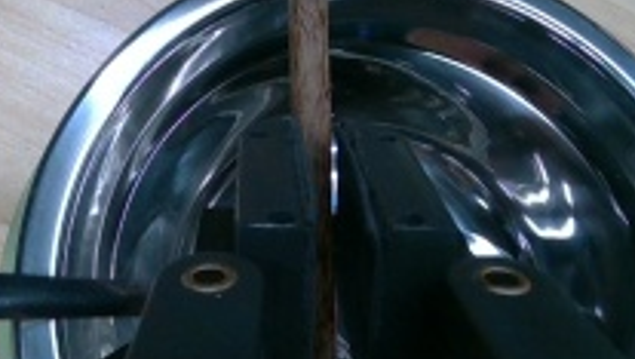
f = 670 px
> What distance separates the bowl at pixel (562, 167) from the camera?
The depth of the bowl at pixel (562, 167) is 0.15 metres.
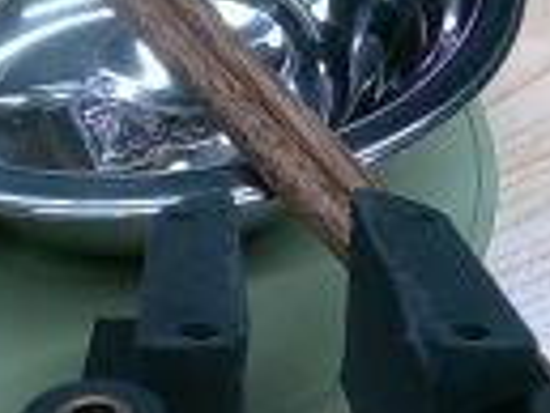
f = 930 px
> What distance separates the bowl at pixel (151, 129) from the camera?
The depth of the bowl at pixel (151, 129) is 0.18 metres.
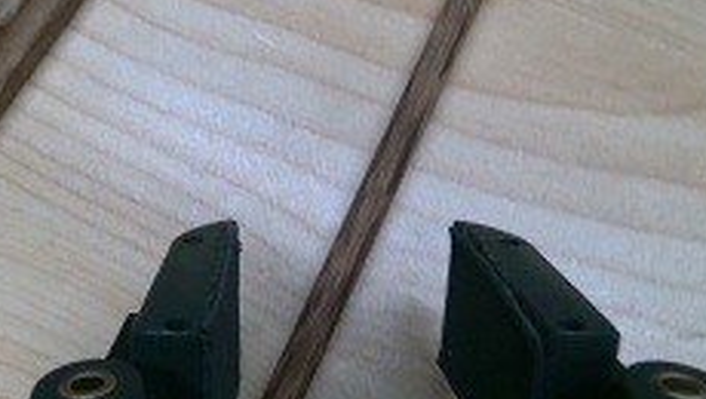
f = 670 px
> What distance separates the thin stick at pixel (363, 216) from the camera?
The depth of the thin stick at pixel (363, 216) is 0.12 metres.
